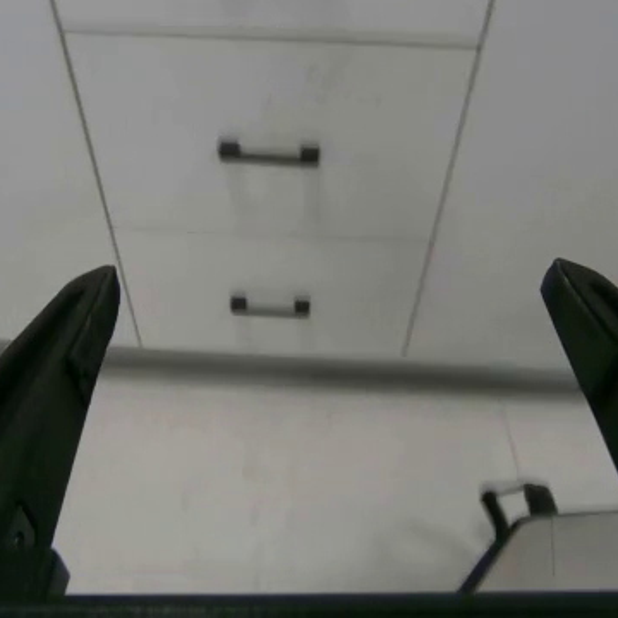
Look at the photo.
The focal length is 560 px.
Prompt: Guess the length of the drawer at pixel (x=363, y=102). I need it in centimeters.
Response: 36.6 centimeters.

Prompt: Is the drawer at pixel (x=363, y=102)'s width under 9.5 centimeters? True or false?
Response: False.

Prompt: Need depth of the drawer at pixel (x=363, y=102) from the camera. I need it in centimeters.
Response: 53.3 centimeters.

